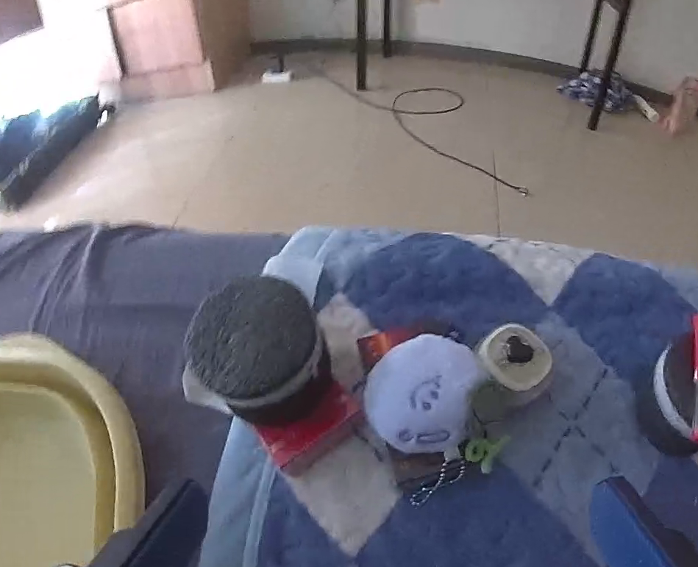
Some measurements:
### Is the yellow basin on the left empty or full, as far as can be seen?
The visible part of the yellow basin is empty.

### what depth is the surface at (265, 487) at
23.5 centimeters

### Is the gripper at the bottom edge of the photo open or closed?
Open

### From this vantage point, how far off is the surface at (586, 257)?
31.2 centimeters

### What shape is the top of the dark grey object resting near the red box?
The top of the dark grey object is round.

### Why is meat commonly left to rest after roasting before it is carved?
Resting helps the meat retain its juices when it is carved.

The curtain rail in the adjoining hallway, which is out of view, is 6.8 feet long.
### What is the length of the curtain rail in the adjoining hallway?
The curtain rail in the adjoining hallway is 6.8 feet long.

### camera to the blue plush seen at (421, 392) distance pls
20.4 centimeters

### How far apart are the small red box seen at (315, 438) and the surface at (586, 257) in real space, point to point?
24.2 centimeters

